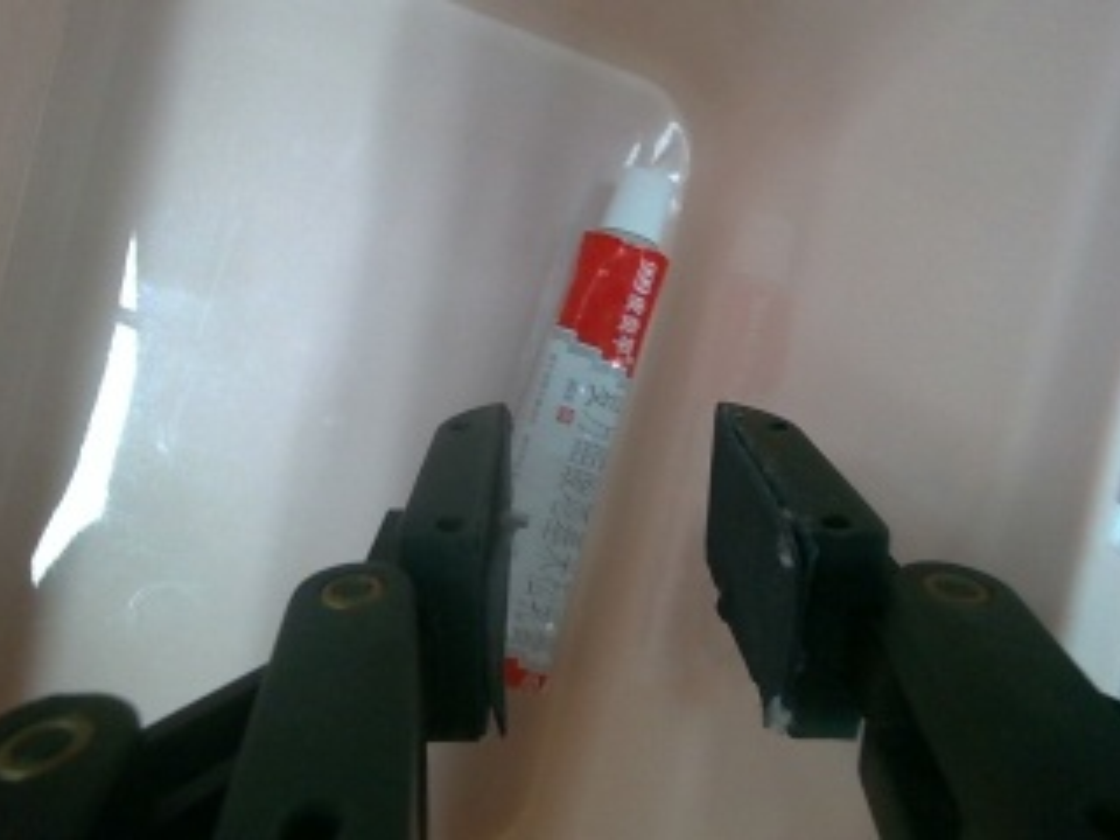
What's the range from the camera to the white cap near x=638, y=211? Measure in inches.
Roughly 7.0 in.

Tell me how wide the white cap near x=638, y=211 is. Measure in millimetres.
Roughly 13 mm.

